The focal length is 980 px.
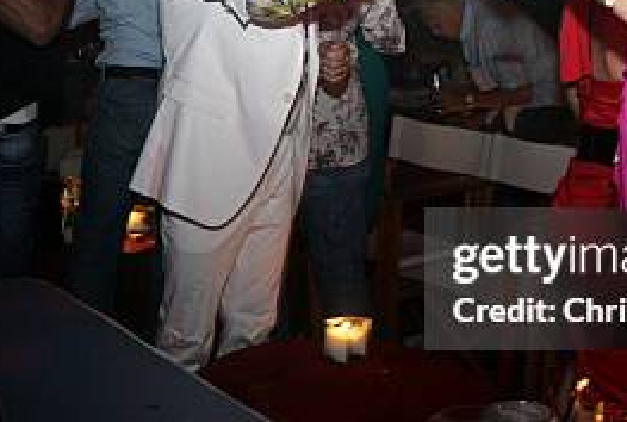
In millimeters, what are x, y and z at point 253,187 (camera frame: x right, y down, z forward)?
(-156, -64, 2576)

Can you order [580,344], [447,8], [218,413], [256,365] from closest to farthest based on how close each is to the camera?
[218,413]
[256,365]
[580,344]
[447,8]

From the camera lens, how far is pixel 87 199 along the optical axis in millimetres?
3235

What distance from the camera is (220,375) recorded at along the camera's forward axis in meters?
2.27

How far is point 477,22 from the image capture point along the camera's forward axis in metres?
4.89

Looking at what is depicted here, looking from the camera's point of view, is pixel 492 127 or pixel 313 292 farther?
pixel 492 127

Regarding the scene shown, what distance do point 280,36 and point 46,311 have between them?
0.94 m

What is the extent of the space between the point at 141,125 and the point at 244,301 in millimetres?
805

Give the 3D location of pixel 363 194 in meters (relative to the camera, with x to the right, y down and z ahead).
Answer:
(0.15, -0.05, 3.05)

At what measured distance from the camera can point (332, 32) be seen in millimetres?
2839

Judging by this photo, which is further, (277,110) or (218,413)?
(277,110)

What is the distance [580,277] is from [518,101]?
1.29 meters

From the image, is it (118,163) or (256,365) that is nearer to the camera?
(256,365)

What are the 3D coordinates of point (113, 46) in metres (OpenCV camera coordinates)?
(-0.69, -0.56, 3.32)

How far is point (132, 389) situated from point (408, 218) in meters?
2.65

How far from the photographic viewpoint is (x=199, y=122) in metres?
2.53

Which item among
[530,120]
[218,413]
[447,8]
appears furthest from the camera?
[447,8]

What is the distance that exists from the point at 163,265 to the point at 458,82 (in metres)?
2.64

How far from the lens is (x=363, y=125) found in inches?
117

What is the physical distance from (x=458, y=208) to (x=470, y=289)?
469 mm

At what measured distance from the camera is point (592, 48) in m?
2.93

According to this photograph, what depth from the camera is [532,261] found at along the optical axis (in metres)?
3.53

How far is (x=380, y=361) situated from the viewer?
7.65 feet
